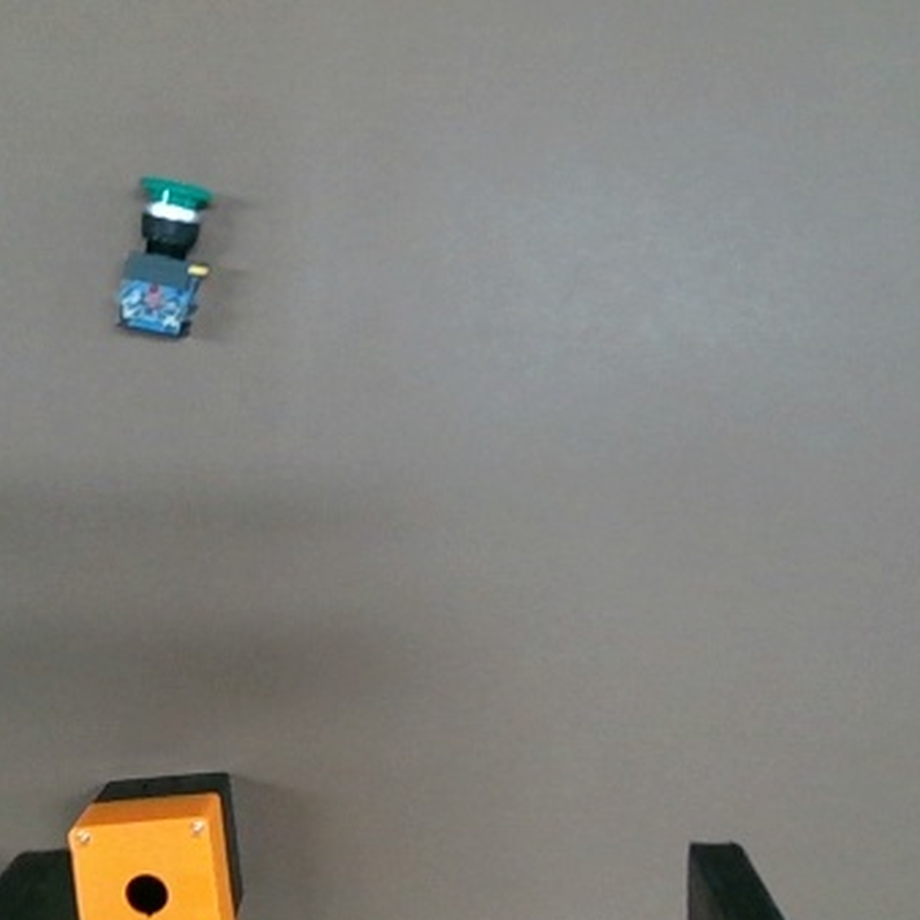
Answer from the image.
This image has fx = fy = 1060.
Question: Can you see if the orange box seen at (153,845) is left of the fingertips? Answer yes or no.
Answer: yes

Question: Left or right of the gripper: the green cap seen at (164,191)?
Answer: left

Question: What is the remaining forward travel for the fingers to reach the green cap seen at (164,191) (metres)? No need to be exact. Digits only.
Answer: 0.39

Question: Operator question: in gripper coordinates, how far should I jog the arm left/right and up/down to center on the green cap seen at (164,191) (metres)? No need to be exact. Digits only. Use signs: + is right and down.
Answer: (-0.13, -0.16)

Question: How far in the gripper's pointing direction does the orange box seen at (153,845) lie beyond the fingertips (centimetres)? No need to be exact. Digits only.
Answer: 36

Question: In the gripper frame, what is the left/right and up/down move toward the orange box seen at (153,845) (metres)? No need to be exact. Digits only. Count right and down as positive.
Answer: (-0.14, 0.17)

